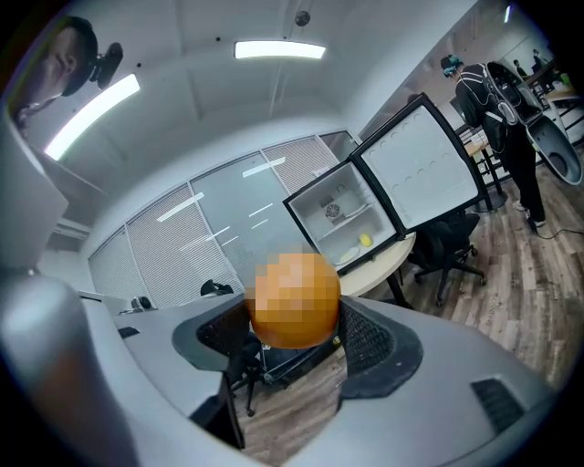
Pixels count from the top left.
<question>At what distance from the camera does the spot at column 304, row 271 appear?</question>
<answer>About 8.6 cm.</answer>
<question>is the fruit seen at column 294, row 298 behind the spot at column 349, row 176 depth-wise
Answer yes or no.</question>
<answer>No.</answer>
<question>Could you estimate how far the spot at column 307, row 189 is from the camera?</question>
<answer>About 64.9 cm.</answer>
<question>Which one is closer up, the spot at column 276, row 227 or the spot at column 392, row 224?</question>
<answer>The spot at column 392, row 224.</answer>
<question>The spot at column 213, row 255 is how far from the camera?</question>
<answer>About 143.6 cm.</answer>
